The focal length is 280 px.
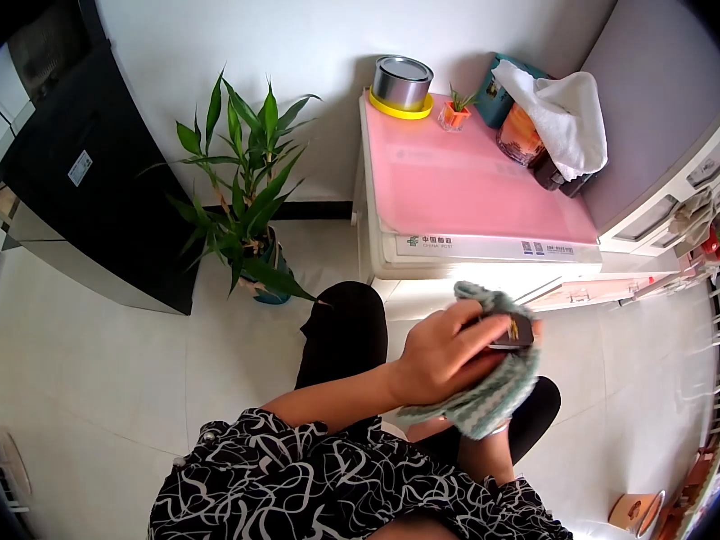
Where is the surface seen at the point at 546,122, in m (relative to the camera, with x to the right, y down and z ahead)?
(0.285, -0.225, 0.304)

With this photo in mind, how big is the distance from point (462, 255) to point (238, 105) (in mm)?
409

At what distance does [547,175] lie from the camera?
0.388m

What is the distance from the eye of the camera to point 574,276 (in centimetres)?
45.3

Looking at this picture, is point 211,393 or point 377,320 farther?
point 211,393

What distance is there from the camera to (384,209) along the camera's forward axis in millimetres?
343

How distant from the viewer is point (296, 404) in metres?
0.277

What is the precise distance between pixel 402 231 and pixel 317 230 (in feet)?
3.029

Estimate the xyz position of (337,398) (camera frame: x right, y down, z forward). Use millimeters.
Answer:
(-23, 132, 261)

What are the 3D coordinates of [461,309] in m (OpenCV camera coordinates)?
(0.083, 0.033, 0.214)

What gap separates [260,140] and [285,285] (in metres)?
0.252

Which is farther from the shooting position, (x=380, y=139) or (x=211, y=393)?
(x=211, y=393)

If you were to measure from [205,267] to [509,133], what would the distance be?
0.886m

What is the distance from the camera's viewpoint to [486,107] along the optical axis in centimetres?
43.7

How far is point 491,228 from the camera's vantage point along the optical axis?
35.3 centimetres

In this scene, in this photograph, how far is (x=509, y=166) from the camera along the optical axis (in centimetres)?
40.9

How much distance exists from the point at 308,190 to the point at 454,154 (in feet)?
1.661

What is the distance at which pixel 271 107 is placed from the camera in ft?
1.135

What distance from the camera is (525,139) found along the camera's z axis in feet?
1.219

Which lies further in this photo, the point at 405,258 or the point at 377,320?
the point at 377,320

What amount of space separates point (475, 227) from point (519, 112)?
237mm
